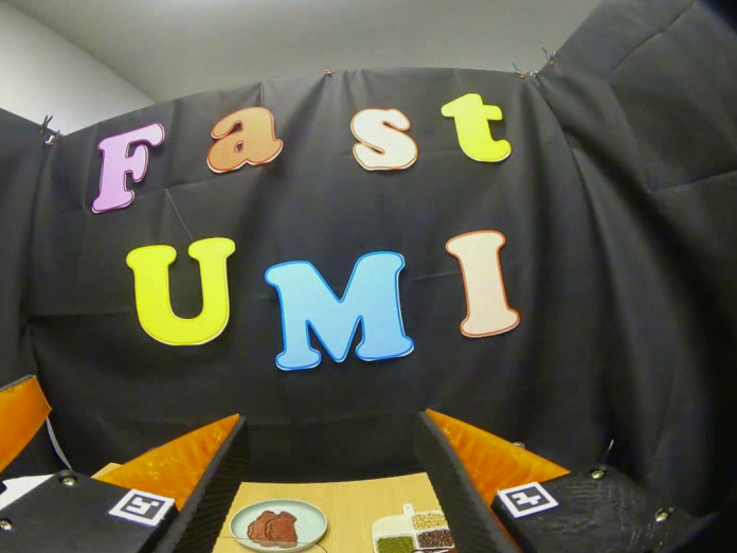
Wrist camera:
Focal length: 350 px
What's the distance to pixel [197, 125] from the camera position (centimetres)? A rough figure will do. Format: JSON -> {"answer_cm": 84}
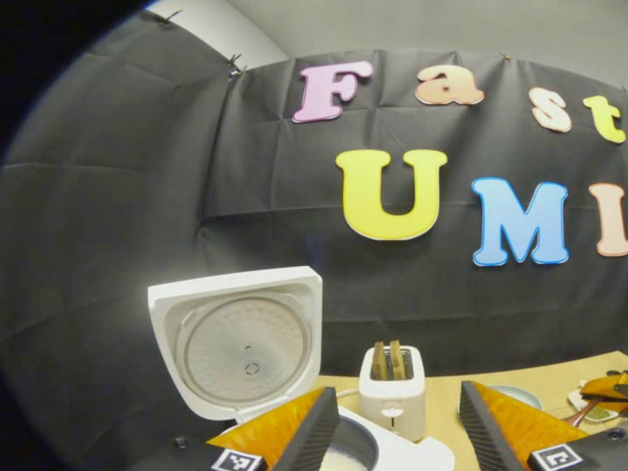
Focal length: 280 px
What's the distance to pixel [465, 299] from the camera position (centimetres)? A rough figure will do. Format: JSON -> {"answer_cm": 75}
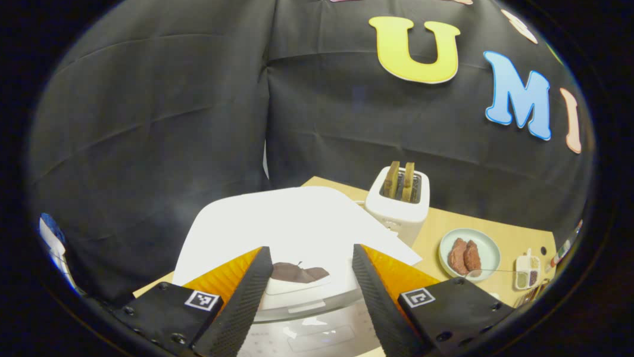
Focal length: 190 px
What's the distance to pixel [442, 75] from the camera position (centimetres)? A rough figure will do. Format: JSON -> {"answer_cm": 46}
